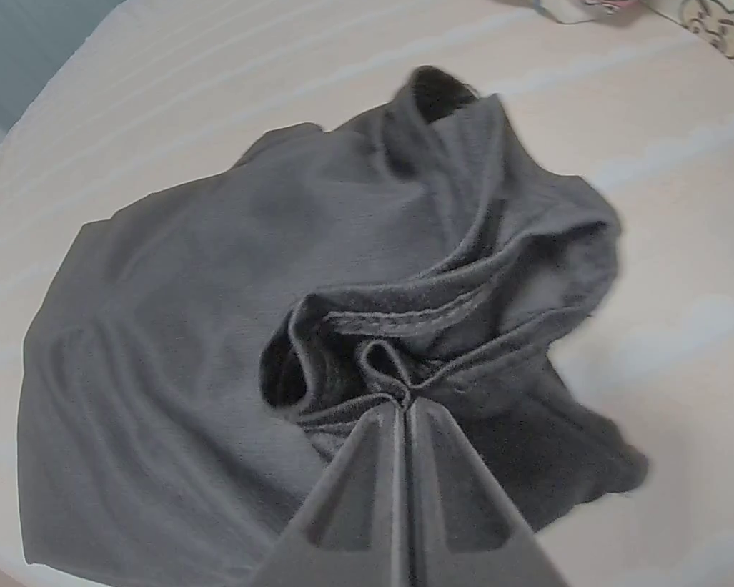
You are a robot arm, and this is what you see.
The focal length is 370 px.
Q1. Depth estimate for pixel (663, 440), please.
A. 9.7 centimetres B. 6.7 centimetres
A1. A

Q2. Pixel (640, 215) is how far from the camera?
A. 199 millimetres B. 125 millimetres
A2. B

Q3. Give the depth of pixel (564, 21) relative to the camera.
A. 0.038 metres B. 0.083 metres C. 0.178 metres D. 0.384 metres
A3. C

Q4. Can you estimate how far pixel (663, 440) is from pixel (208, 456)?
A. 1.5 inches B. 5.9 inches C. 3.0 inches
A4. B

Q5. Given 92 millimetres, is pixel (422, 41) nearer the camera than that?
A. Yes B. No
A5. B

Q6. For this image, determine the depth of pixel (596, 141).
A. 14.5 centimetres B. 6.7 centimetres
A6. A

